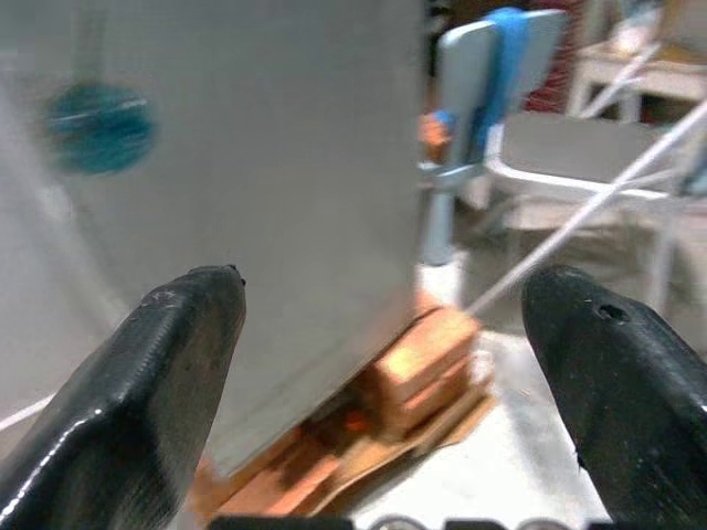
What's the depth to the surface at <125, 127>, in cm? 37 cm.
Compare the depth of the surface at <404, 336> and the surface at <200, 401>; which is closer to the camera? The surface at <200, 401>.
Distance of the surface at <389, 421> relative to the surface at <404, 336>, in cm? 18 cm.
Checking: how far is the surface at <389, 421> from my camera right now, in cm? 89 cm.
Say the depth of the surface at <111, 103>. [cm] 36 cm.
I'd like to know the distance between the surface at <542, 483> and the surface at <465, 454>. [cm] 15 cm.
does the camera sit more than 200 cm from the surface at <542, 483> No.
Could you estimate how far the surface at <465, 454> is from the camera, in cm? 88 cm.
